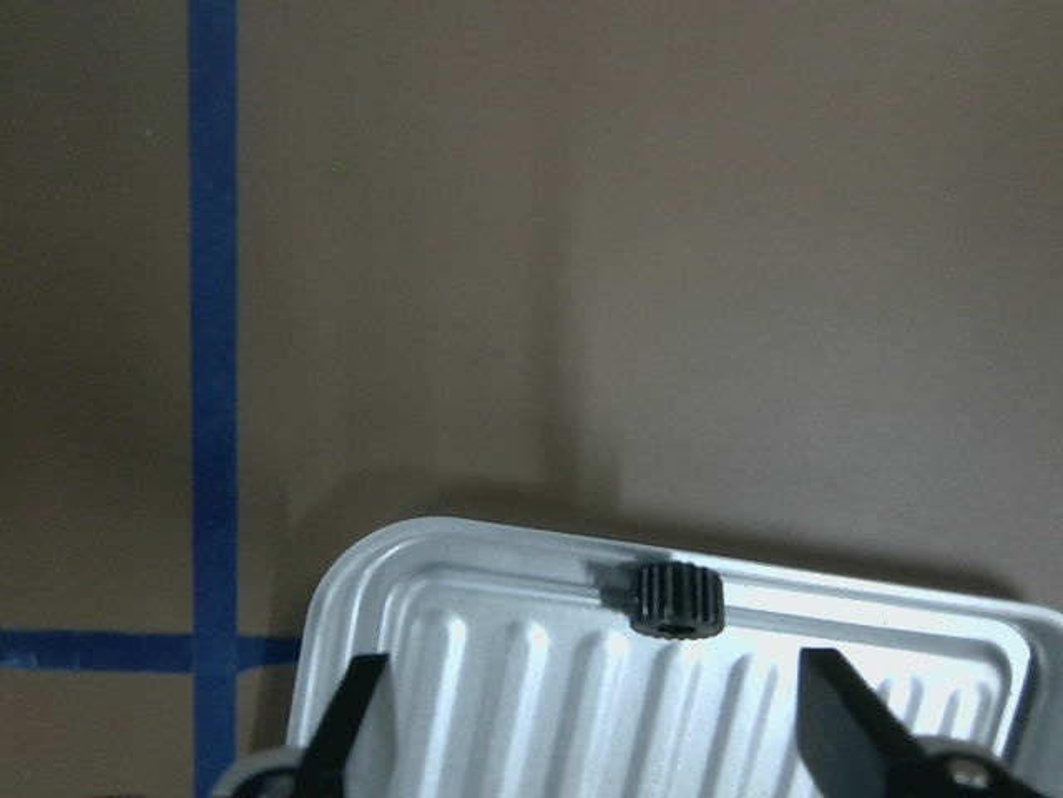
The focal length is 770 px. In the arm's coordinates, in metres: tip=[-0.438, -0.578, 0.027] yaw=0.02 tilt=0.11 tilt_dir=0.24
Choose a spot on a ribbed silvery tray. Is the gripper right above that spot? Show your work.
Ribbed silvery tray: at (529, 690)
Where the gripper would land: (571, 627)
Offset right in the picture ≈ -0.011 m
Offset up in the picture ≈ -0.016 m
Picture right, in the arm's axes = (cos(yaw), sin(yaw)) = (cos(0.02), sin(0.02)) = (1.000, 0.020)
Picture up, in the arm's axes = (-sin(yaw), cos(yaw)) = (-0.020, 1.000)
Move = offset right · picture right + offset up · picture up = -0.011 · (1.000, 0.020) + (-0.016) · (-0.020, 1.000) = (-0.011, -0.016) m
New position = tip + move = (-0.438, -0.578) + (-0.011, -0.016) = (-0.449, -0.594) m
Length of the move = √((-0.011)² + (-0.016)²) = 0.019 m
Lined up (within 0.02 m)? 0.019 < 0.02, so yes
